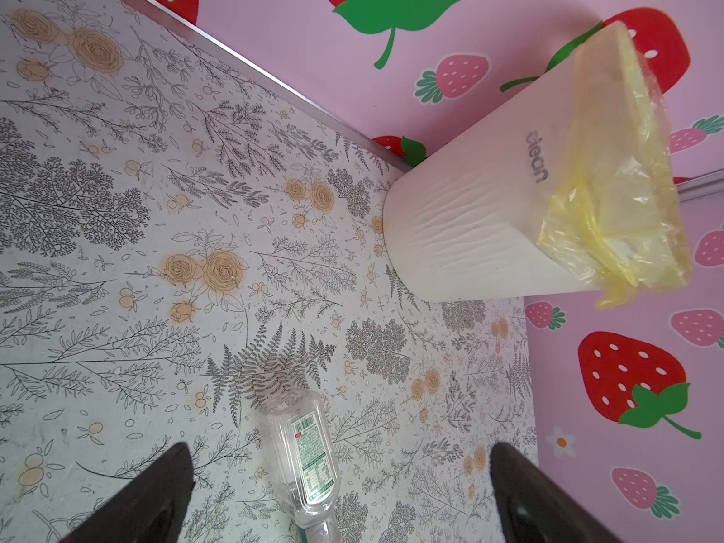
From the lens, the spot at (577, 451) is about 69.7 centimeters away.
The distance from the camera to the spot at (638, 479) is 61.6 centimeters.
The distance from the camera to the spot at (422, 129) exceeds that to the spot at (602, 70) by 24.5 centimeters.
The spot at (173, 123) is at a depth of 31.4 centimeters.
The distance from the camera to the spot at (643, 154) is 25.2 centimeters.
